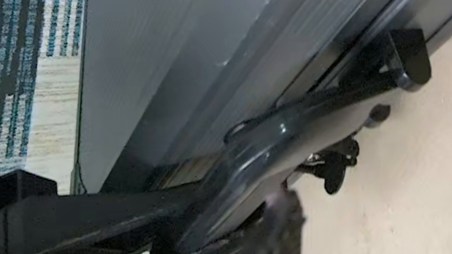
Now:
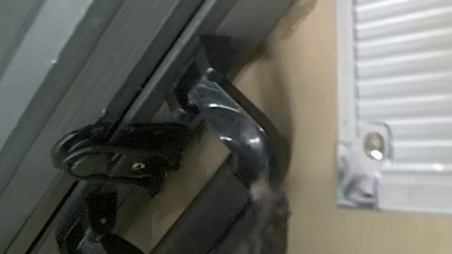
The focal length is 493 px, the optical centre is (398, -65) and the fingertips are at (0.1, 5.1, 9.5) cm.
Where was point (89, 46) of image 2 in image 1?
[263, 46]
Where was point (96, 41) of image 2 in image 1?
[270, 41]
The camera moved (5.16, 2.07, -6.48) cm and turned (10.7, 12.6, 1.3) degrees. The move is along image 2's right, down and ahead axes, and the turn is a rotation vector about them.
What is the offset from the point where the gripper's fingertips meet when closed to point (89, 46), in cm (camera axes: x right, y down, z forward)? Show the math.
In image 1: (263, 46)
Lens distortion: small
Corrected for the turn = (263, 46) rotated by (-10.7, -12.6, -1.3) degrees = (127, 170)
Disparity in y = 170 - 46 = 124 px
Pixels from centre = 170 - (-65) = 235 px
Depth = (focal length * move down - pixels from centre * move ahead) / disparity = (493 * 2.07 - 235 * (-6.48)) / 124 = (1020.51 - (-1522.8)) / 124 = 2543.31 / 124 = 20.5 cm
Right of the camera: about -12.9 cm
Down from the camera: about 4.3 cm
Offset = (right, down, depth) - fingertips = (-12.9, 4.3, 20.5) - (0.1, 5.1, 9.5) = (-13.0, -0.8, 11.0) cm
Between the fingers? no
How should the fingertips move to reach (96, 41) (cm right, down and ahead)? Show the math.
In image 1: (270, 41)
Lens distortion: small
Corrected for the turn = (270, 41) rotated by (-10.7, -12.6, -1.3) degrees = (136, 163)
Disparity in y = 163 - 41 = 122 px
Pixels from centre = 163 - (-65) = 228 px
Depth = (focal length * move down - pixels from centre * move ahead) / disparity = (493 * 2.07 - 228 * (-6.48)) / 122 = (1020.51 - (-1477.44)) / 122 = 2497.95 / 122 = 20.5 cm
Right of the camera: about -12.6 cm
Down from the camera: about 4.1 cm
Offset = (right, down, depth) - fingertips = (-12.6, 4.1, 20.5) - (0.1, 5.1, 9.5) = (-12.7, -1.0, 11.0) cm
Between the fingers? no
